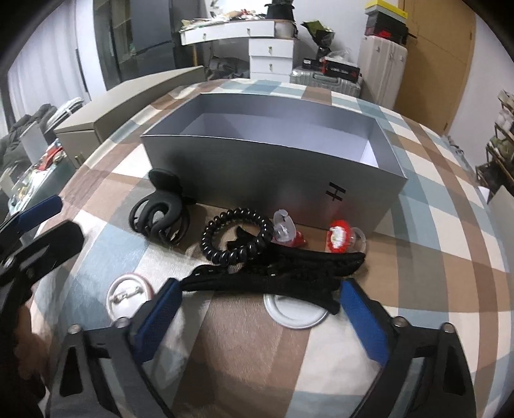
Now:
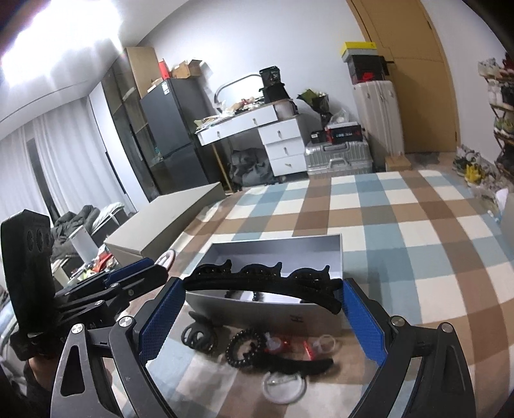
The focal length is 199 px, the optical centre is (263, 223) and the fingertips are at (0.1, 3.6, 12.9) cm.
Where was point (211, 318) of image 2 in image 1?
[181, 180]
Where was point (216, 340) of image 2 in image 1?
[186, 223]
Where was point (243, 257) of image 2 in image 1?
[236, 117]
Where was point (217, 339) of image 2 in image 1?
[188, 221]
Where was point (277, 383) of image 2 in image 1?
[288, 299]
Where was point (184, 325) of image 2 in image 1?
[136, 198]
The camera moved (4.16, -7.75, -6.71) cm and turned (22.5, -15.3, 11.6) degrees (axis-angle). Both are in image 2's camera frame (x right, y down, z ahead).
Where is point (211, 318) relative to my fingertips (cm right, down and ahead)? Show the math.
Same point in image 1: (181, 180)
Lens distortion: too large to triangulate
Depth by eye ≈ 23.3 cm
Right of the camera ≈ -6.8 cm
Down from the camera ≈ 12.5 cm
Offset = (right, down, depth) − fingertips = (-6.8, 12.5, 23.3) − (0.1, 3.6, 12.9) = (-6.9, 8.9, 10.4) cm
Between the fingers? no
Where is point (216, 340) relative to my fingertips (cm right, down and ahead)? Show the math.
Same point in image 1: (186, 223)
Lens distortion: too large to triangulate
Depth by eye ≈ 19.5 cm
Right of the camera ≈ -5.4 cm
Down from the camera ≈ 13.5 cm
Offset = (right, down, depth) − fingertips = (-5.4, 13.5, 19.5) − (0.1, 3.6, 12.9) = (-5.5, 9.9, 6.6) cm
Between the fingers? no
